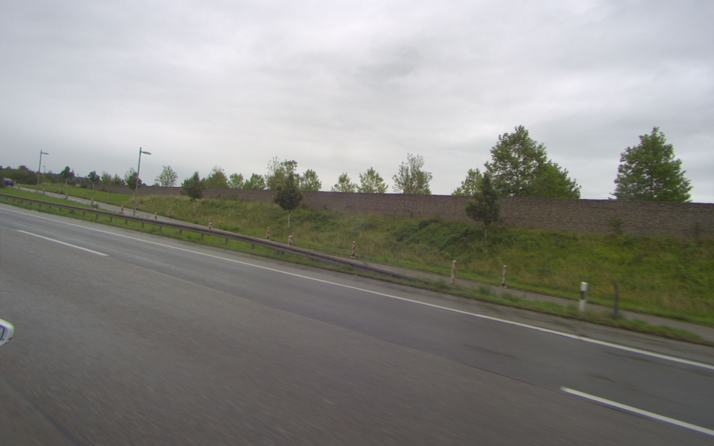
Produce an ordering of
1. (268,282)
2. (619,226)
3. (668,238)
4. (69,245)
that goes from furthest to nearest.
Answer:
1. (619,226)
2. (668,238)
3. (69,245)
4. (268,282)

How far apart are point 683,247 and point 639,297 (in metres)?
5.25

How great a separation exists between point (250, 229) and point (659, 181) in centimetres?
3655

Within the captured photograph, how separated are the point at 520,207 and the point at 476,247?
4.92 meters

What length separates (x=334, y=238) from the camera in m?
32.7

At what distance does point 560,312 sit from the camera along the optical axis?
1055 cm

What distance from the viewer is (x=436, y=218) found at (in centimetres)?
3005

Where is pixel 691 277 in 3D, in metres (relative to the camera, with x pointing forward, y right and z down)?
(18.12, 16.47, 2.13)

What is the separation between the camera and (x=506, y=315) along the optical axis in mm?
9260

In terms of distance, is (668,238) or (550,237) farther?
(550,237)

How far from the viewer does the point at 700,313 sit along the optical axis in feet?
52.5

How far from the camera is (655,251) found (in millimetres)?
20361

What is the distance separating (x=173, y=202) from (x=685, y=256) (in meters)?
61.1

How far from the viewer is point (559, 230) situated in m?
24.4

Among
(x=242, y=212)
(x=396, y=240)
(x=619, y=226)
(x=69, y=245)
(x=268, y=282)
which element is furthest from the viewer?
(x=242, y=212)

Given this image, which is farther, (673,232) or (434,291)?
(673,232)

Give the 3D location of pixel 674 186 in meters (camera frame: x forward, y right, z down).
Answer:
(27.19, 23.38, -3.33)

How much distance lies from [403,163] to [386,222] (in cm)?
644

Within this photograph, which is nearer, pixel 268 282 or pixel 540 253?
pixel 268 282

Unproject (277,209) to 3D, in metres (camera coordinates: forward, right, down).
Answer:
(43.00, -9.55, -2.62)

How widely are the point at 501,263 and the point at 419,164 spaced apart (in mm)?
15280

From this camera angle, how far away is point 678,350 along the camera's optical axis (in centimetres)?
769

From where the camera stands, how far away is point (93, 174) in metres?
76.9
